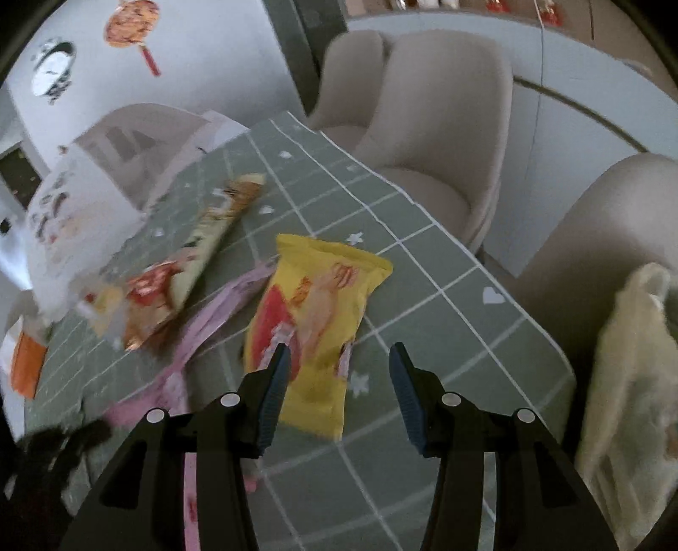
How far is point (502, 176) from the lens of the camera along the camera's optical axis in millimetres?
700

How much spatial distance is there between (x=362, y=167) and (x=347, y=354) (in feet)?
0.645

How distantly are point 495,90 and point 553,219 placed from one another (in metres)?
0.458

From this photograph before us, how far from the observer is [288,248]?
17.3cm

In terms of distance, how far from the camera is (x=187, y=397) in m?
0.156

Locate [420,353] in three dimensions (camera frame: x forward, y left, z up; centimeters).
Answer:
(14.1, -4.6, -3.9)

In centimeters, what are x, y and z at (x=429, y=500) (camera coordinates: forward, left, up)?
(9.4, -4.6, -11.0)

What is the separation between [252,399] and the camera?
0.256 ft

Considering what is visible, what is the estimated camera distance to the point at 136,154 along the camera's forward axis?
1.200 ft

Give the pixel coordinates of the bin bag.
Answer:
[626,382]

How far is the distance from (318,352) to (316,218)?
4.83 inches

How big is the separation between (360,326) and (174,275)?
15.5 cm

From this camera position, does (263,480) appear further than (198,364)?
No

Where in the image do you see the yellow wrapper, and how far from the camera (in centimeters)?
(318, 313), 15.6 centimeters

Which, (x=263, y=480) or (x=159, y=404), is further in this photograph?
(x=159, y=404)

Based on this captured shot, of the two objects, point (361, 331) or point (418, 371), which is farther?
point (361, 331)

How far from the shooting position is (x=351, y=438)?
0.124 metres

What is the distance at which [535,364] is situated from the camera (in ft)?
0.376

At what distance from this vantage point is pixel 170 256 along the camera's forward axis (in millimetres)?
252
